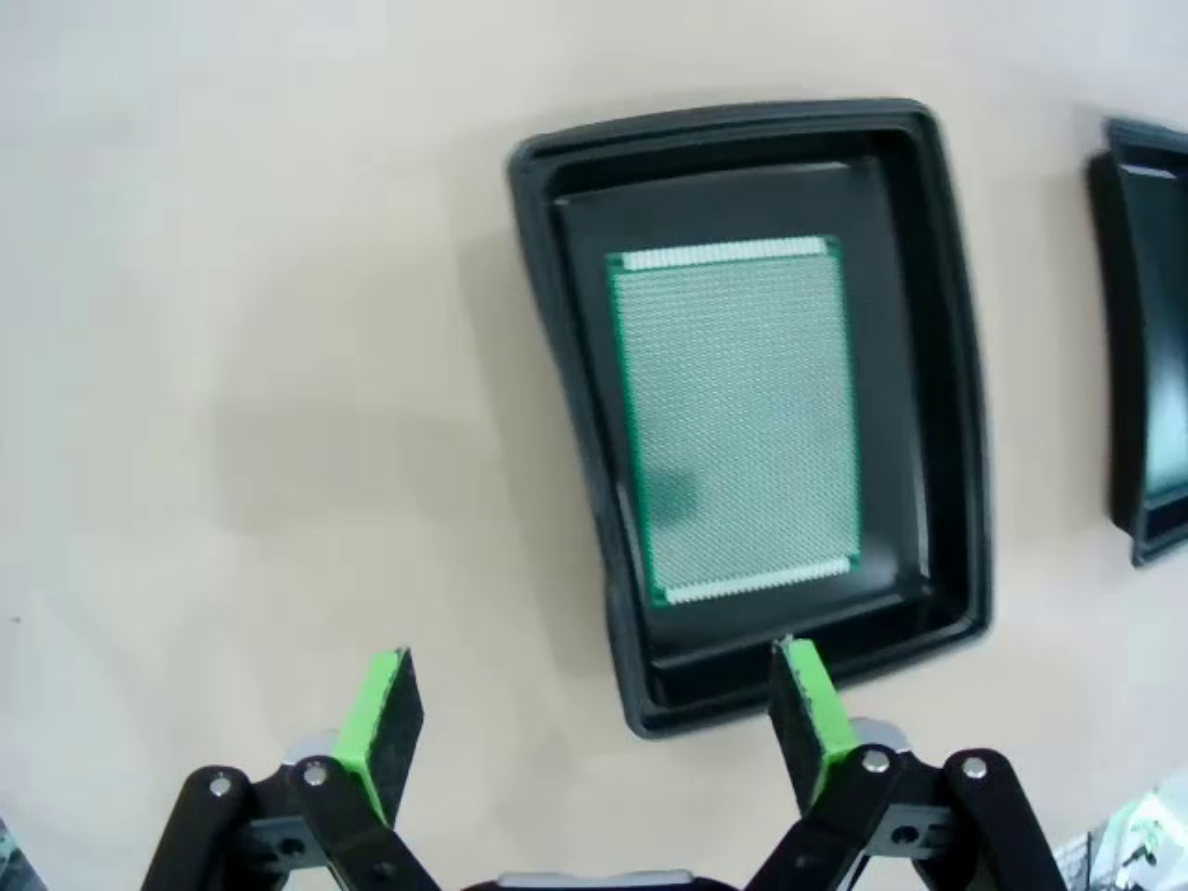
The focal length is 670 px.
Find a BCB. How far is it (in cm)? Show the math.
Position in the image: (737, 418)
Opposite edges: (721, 243), (762, 590)
Span in the image = √((762 - 721)² + (590 - 243)²) = 349 px
True span ≈ 12.2 cm
Depth = focal length × true span / span in the image = 670 × 12.2 / 349 = 23.4 cm
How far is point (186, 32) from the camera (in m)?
0.179
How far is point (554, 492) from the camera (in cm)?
22.1
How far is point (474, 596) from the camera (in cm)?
22.6
